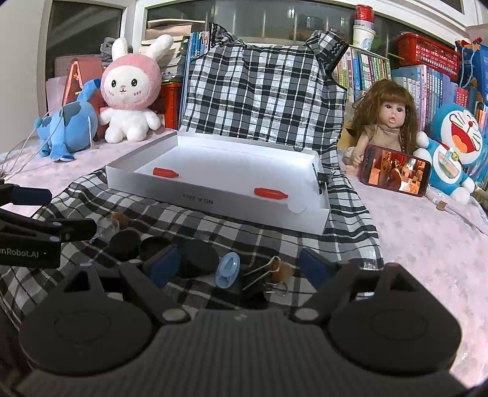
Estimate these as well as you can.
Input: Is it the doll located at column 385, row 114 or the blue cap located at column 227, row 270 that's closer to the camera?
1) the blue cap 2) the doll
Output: 1
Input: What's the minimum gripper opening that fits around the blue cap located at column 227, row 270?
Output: 0.018 m
